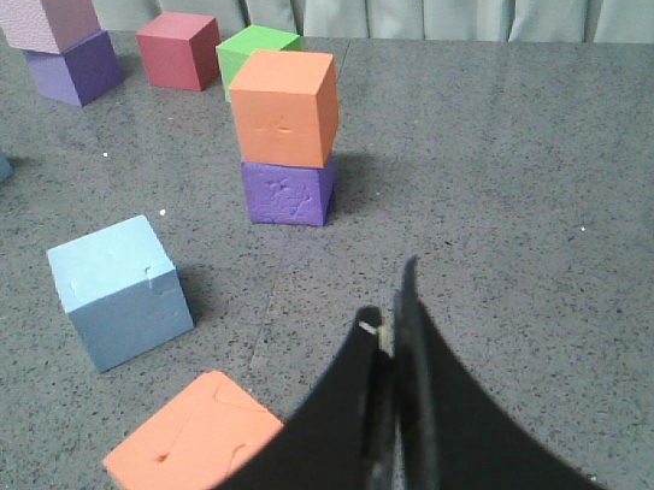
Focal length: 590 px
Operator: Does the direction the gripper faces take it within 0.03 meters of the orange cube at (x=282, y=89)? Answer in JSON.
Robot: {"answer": false}
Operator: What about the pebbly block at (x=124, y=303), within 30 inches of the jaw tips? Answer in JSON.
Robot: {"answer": true}
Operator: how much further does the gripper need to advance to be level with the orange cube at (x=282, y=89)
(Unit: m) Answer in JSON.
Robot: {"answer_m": 0.296}
